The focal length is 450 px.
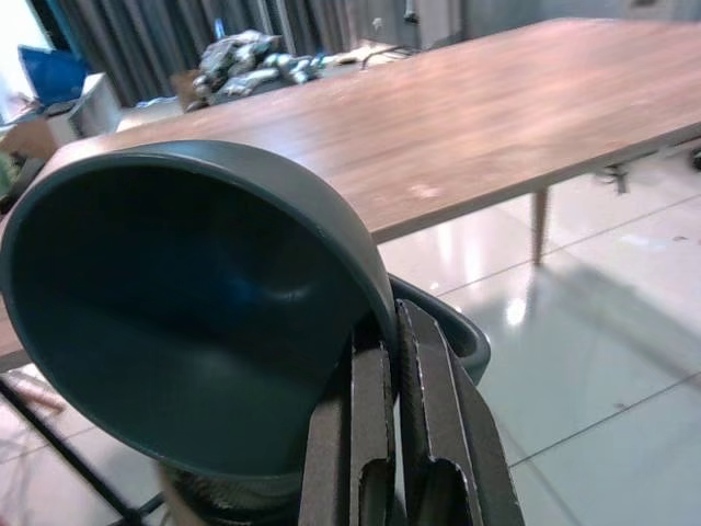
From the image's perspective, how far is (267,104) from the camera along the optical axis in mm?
783

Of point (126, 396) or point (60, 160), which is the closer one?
point (126, 396)

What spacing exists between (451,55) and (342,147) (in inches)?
19.27

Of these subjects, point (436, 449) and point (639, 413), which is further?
point (639, 413)

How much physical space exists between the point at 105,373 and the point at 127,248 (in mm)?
32

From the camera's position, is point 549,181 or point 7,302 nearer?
point 7,302

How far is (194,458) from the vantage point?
4.48 inches

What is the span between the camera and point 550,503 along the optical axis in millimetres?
775

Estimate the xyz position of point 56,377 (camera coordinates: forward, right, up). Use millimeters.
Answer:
(102, -69, -27)

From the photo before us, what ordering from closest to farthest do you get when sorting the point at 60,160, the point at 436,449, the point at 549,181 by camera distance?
the point at 436,449 → the point at 549,181 → the point at 60,160

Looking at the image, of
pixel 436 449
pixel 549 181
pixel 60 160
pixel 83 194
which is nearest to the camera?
pixel 436 449

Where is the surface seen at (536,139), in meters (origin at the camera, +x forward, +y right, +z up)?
(0.449, 0.182, 0.123)

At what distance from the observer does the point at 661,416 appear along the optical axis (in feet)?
2.860

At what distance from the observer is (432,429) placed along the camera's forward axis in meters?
0.064

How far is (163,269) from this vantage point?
0.127 meters

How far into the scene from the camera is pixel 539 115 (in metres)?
0.504

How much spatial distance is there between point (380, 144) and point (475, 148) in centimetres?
11.0

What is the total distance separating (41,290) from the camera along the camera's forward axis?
0.095 m

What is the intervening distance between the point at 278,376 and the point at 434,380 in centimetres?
7.3

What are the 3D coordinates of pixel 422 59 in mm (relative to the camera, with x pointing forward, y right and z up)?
(879, 130, 399)

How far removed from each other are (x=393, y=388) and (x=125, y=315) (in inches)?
3.19

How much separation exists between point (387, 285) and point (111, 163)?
5.5 cm

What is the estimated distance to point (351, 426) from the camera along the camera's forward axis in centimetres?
6.6
